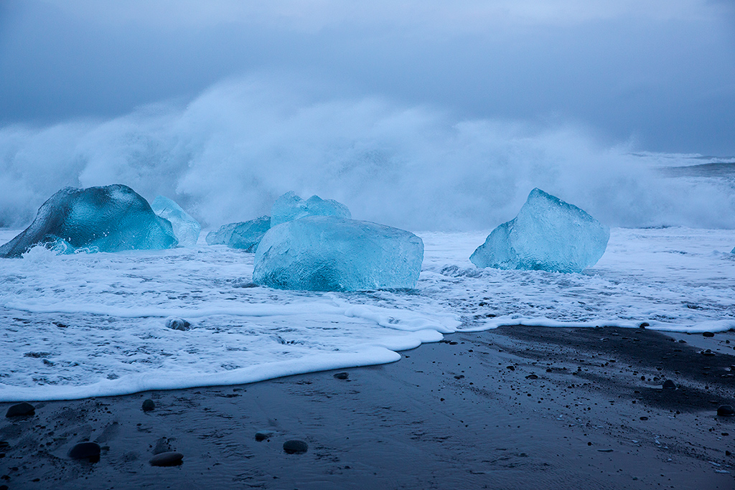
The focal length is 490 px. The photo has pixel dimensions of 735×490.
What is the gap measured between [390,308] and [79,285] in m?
2.86

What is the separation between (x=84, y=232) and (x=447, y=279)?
534cm

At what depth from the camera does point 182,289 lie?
4418mm

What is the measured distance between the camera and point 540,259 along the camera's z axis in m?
5.82

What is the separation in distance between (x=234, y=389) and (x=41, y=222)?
6.63m

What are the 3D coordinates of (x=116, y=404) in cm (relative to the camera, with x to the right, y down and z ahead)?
(-91, 58, 178)

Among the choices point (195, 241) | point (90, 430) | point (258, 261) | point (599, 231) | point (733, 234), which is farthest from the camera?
point (733, 234)

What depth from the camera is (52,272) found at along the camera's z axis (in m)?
5.18

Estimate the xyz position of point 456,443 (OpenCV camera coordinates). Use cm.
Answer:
(28, 62, 152)

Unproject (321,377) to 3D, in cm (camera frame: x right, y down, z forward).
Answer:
(-21, 59, 217)

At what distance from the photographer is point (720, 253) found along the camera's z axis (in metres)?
7.49

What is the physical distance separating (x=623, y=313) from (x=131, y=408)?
3.31 metres

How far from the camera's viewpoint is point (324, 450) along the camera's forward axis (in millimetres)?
1462

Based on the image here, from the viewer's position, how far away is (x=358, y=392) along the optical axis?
1.98m

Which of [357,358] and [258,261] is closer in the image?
[357,358]

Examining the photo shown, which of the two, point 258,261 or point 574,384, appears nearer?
point 574,384

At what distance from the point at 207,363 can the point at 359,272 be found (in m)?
2.44

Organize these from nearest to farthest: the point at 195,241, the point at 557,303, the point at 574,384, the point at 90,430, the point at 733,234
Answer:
the point at 90,430, the point at 574,384, the point at 557,303, the point at 195,241, the point at 733,234

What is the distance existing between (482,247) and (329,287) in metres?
2.47

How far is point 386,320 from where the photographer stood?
331 centimetres

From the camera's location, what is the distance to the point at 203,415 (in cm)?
170

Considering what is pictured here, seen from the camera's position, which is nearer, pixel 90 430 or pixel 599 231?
pixel 90 430

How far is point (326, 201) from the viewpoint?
319 inches
